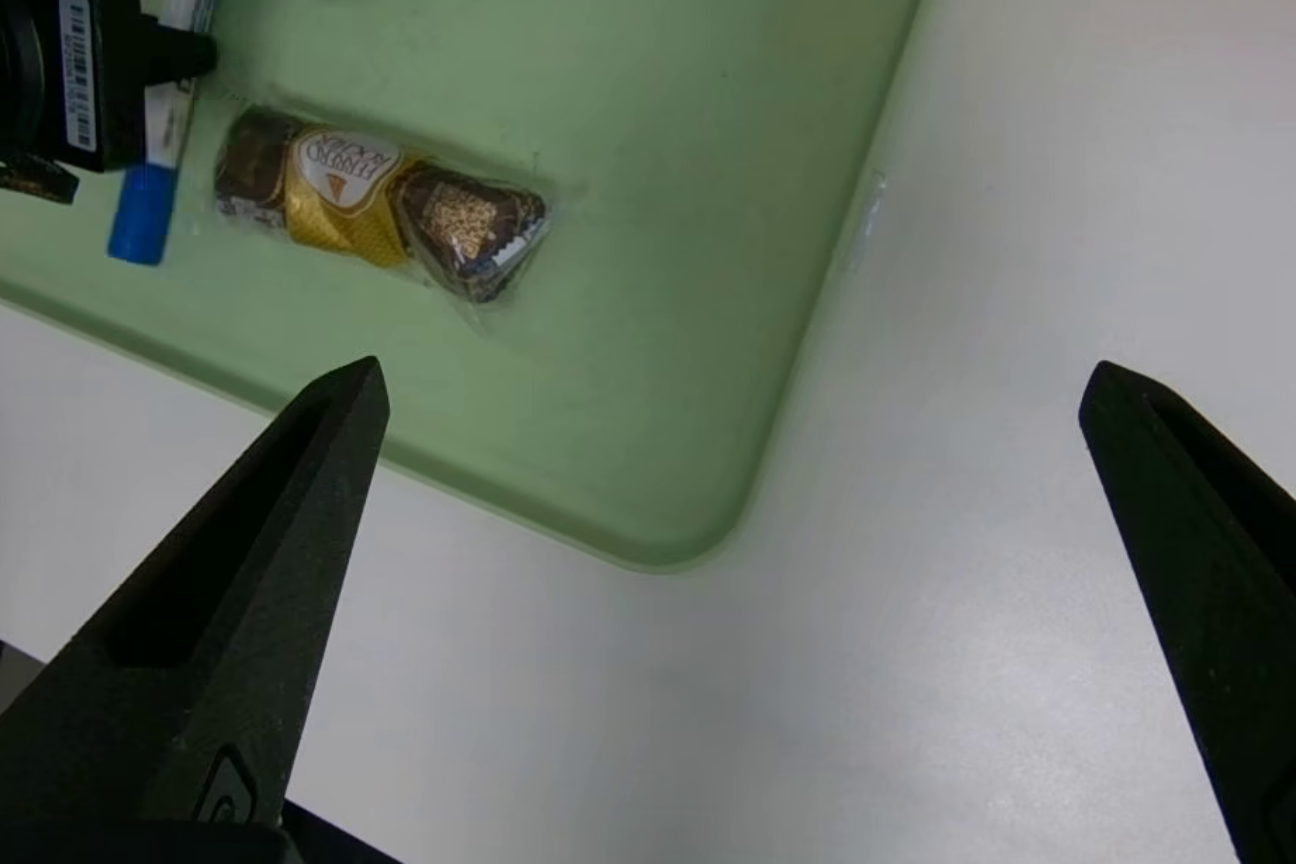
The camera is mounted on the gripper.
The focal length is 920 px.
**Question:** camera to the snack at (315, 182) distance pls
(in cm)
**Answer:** Depth: 29.1 centimeters.

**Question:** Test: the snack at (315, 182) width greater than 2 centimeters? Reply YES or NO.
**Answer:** YES.

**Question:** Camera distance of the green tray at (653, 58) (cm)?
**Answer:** Roughly 29.5 centimeters.

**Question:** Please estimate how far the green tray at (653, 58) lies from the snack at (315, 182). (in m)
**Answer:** About 0.116 meters.

